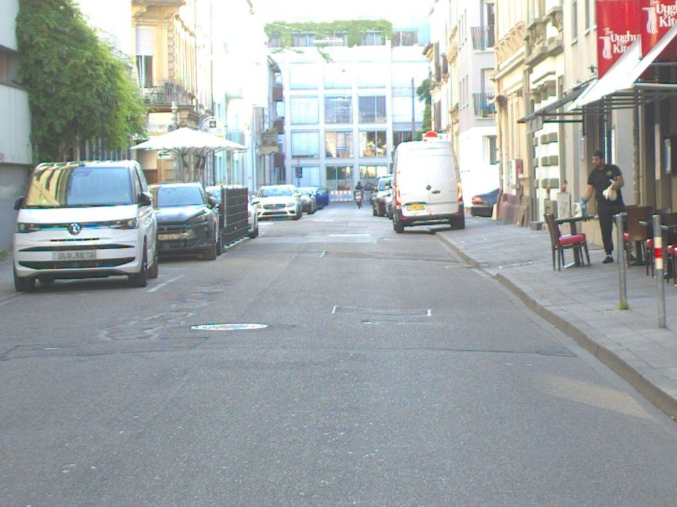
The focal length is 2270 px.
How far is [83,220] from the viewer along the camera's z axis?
32.6 m

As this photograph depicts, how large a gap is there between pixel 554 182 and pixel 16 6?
19128mm

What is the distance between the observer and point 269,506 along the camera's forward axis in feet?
34.1

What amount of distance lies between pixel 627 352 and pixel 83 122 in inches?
1242

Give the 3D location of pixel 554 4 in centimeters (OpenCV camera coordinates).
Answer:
(575, -659, 6006)

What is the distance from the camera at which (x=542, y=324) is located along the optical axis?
2302 cm

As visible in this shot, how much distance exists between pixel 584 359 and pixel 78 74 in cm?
3193

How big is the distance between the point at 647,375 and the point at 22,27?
30.8 meters

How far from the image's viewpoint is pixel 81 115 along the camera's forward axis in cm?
4935

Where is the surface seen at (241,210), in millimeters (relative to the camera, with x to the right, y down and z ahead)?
(-2235, -983, 52336)

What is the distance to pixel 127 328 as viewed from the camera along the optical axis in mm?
22988

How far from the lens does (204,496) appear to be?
35.2ft

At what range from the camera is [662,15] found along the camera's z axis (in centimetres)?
3373

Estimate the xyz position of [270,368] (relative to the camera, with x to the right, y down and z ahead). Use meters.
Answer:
(-0.52, 0.89, 17.59)

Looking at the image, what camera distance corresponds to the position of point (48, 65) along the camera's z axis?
49.0 m

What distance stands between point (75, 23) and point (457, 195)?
18782mm

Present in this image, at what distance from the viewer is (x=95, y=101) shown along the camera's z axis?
162 ft
